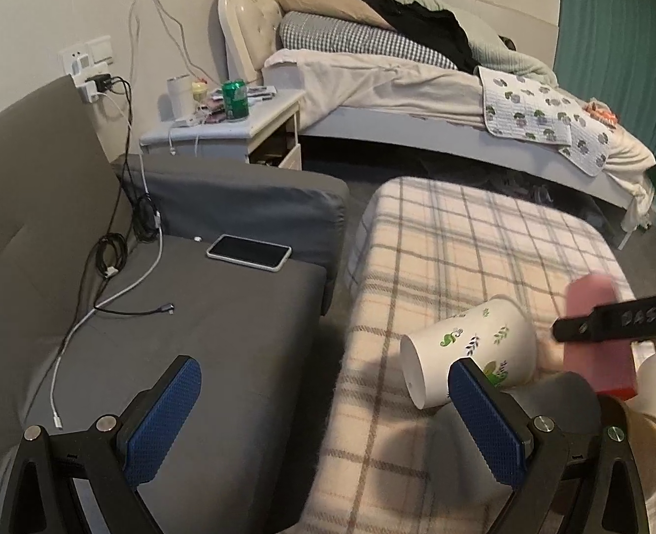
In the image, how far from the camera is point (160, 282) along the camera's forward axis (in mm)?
535

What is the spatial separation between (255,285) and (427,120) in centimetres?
93.0

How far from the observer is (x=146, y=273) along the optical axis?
550 millimetres

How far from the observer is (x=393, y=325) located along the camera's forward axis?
246 mm

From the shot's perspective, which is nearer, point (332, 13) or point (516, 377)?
point (516, 377)

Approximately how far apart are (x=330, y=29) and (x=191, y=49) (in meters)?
0.613

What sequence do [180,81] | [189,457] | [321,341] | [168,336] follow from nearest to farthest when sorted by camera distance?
1. [189,457]
2. [168,336]
3. [321,341]
4. [180,81]

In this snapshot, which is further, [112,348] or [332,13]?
[332,13]

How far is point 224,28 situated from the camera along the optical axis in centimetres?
84.4

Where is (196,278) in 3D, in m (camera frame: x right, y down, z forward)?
(-0.252, 0.020, 0.545)

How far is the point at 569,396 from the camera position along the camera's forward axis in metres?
0.125

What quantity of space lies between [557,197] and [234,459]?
180.5 cm

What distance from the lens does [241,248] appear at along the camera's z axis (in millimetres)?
594

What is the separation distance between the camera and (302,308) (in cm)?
51.3

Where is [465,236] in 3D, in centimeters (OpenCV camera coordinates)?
(16.1, -3.6, 33.2)

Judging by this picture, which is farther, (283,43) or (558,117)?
(283,43)

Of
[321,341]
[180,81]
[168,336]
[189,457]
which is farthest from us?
[180,81]

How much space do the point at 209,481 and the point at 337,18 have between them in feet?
5.325

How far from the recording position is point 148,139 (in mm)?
730

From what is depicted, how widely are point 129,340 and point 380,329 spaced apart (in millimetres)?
443

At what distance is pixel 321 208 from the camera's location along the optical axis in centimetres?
53.3

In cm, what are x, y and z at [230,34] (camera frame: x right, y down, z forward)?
(-36.5, -89.3, 86.6)

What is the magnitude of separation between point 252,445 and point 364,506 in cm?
25.0
